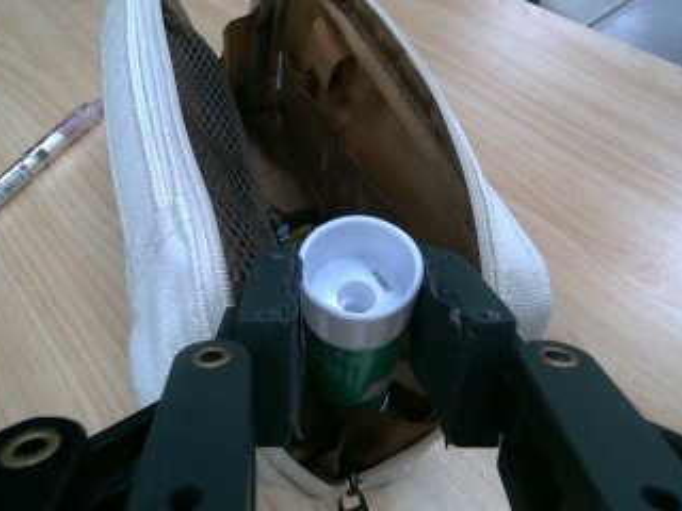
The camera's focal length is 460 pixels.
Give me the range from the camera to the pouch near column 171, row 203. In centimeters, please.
around 9.7 centimeters
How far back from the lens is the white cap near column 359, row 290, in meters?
around 0.094 meters
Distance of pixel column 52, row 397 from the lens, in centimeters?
around 17.9 centimeters
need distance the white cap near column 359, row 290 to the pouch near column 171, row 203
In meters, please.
around 0.044 meters
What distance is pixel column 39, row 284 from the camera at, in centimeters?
around 20.9 centimeters
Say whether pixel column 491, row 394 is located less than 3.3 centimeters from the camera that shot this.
no
